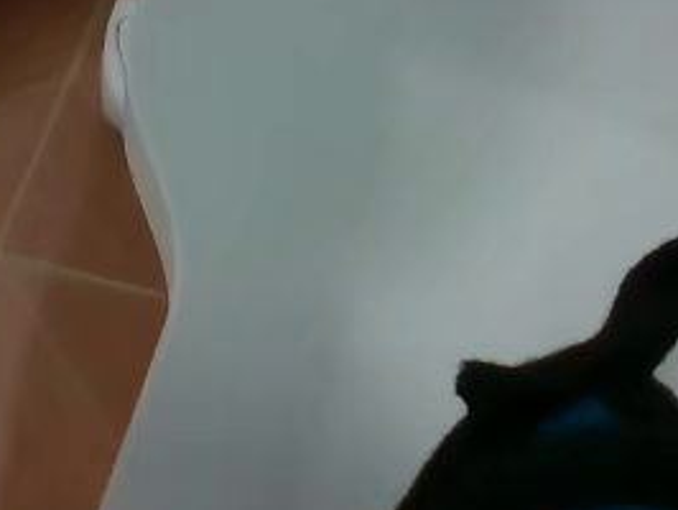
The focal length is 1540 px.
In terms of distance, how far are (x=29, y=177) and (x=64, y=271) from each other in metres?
0.09

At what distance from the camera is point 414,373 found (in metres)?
0.25

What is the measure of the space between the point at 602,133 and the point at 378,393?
72 mm

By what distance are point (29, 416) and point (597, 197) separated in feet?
2.73

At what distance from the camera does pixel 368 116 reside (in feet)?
0.91

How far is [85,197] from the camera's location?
3.849 ft

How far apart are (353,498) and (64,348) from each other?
2.893 feet

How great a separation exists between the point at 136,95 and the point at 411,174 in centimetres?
5.1

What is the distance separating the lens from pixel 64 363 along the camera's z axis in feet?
3.56

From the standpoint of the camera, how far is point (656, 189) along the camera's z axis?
0.28m

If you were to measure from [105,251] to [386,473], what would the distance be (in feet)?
3.05

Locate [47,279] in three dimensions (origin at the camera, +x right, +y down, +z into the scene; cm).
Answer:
(-21.4, 1.8, 112.3)

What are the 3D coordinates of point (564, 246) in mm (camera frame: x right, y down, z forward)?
(38, -2, 266)

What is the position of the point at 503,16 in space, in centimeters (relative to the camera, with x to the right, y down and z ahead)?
(3.1, -4.6, 29.5)

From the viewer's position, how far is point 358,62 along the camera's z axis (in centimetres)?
28.3

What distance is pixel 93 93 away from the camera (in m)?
1.24

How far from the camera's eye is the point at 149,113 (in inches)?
10.56

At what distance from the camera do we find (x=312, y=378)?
243 mm
